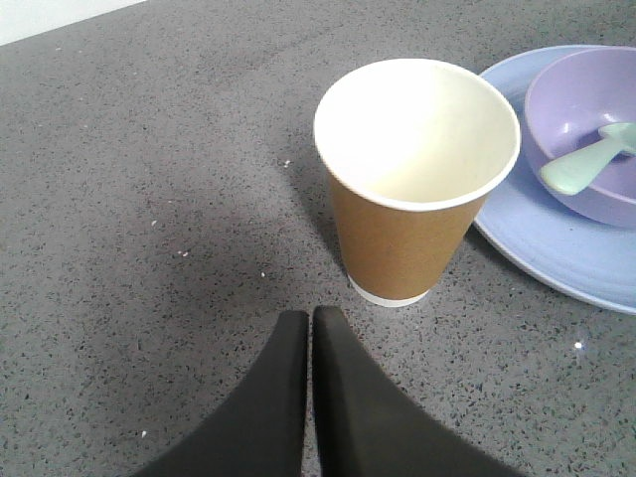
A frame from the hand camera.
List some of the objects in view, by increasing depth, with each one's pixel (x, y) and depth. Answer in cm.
light green spoon: [568, 174], 25.5 cm
brown cup: [411, 151], 26.1 cm
blue plate: [584, 259], 30.0 cm
purple bowl: [578, 93], 34.5 cm

